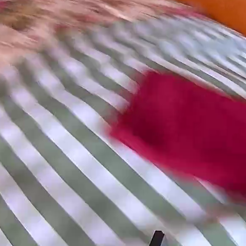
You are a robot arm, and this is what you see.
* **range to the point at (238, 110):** 23 centimeters
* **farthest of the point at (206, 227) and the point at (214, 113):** the point at (214, 113)
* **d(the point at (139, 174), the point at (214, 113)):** 9 centimeters
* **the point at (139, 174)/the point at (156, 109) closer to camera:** the point at (139, 174)
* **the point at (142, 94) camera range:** 23 centimeters
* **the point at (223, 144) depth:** 20 centimeters
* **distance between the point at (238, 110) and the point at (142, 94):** 9 centimeters
